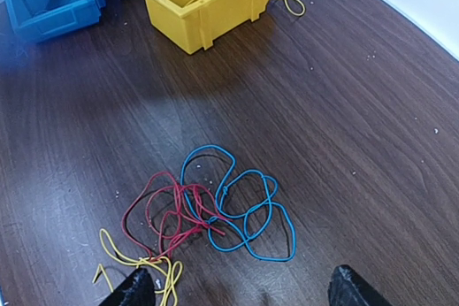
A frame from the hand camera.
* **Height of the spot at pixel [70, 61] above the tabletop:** 0 millimeters
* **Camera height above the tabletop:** 279 millimeters
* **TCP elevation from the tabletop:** 172 millimeters
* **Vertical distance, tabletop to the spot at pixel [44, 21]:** 47 millimeters
